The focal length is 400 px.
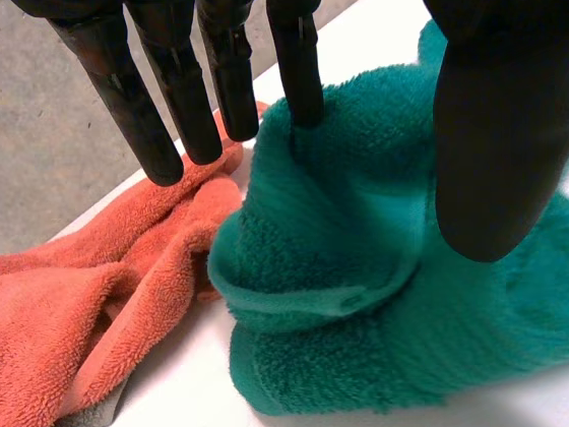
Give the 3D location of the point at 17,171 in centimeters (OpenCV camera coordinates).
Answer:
(-40.0, -6.3, 60.7)

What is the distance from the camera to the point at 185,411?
197mm

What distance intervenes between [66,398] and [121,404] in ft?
0.09

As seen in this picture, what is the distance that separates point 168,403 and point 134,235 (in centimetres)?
14.2

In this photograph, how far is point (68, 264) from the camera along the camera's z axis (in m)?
0.32

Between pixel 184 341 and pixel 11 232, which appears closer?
pixel 184 341

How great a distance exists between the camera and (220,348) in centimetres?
21.7

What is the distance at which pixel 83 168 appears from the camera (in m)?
0.65

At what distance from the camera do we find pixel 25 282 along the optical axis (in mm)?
242

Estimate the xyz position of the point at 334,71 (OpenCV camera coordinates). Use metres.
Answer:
(0.060, -0.170, 0.478)

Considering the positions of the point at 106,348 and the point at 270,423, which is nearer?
the point at 270,423

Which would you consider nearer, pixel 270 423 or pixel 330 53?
pixel 270 423

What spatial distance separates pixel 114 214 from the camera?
1.033ft

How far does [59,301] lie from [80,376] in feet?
0.15

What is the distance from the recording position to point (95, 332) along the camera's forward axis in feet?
0.75

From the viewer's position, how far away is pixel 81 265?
1.015 feet

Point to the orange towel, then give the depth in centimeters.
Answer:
[61, 321], 21.3 centimeters

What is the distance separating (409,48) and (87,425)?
1.339ft
